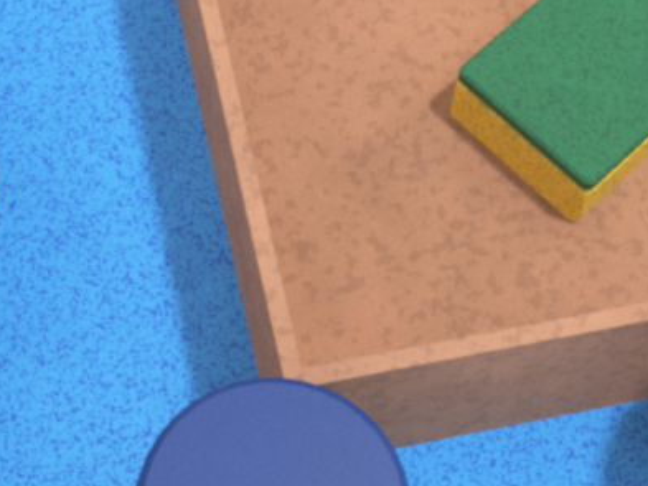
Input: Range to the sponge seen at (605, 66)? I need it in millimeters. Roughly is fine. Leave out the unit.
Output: 513
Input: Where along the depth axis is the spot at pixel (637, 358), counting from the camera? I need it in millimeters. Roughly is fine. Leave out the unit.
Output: 461
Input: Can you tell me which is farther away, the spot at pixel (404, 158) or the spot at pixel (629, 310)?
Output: spot at pixel (404, 158)
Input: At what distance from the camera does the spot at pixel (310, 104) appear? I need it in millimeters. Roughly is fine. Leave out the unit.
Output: 536
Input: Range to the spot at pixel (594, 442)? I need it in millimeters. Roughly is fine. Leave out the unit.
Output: 496
